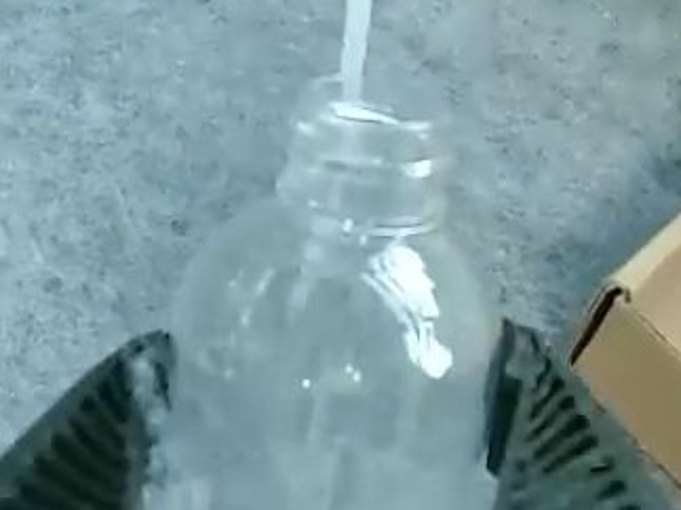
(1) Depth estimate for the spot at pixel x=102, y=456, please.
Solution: Approx. 104 mm
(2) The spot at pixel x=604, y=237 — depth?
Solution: Approx. 264 mm
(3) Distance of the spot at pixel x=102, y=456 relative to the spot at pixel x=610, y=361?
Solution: Approx. 145 mm
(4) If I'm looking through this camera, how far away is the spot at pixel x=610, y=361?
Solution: Approx. 220 mm
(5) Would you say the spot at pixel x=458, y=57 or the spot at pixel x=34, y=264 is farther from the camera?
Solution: The spot at pixel x=458, y=57
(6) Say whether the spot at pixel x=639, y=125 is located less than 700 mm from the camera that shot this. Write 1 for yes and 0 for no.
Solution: 1
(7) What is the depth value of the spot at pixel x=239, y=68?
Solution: Approx. 286 mm
